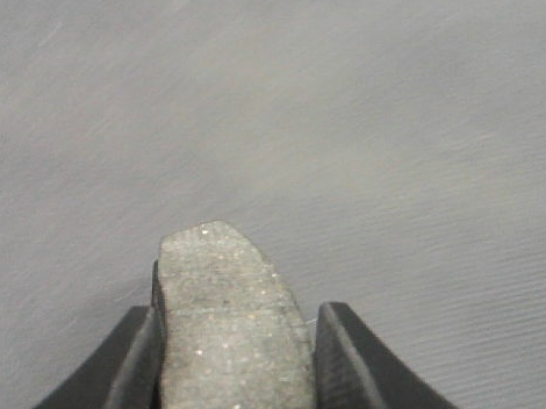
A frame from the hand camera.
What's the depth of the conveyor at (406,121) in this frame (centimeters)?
24.9 cm
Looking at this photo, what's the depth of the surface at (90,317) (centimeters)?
20.8 cm
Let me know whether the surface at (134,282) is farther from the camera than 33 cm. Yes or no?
no
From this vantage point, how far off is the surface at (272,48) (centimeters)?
24.6 cm
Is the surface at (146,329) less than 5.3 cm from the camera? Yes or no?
no
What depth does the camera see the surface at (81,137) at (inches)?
8.8 in
